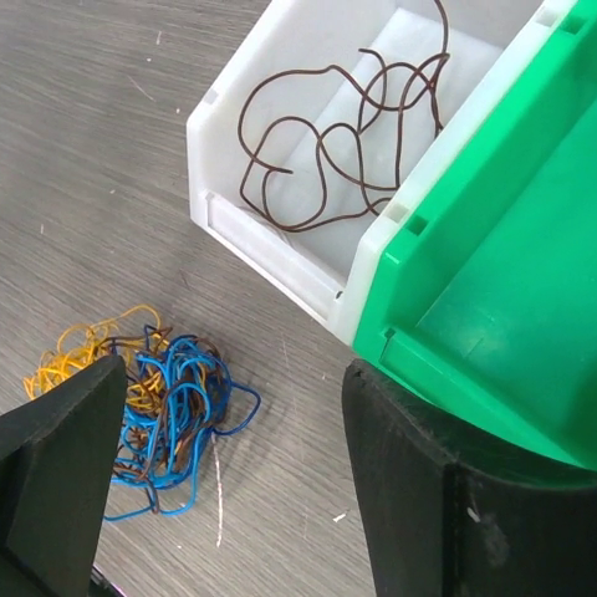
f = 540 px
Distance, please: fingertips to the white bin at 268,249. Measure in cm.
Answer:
13.3
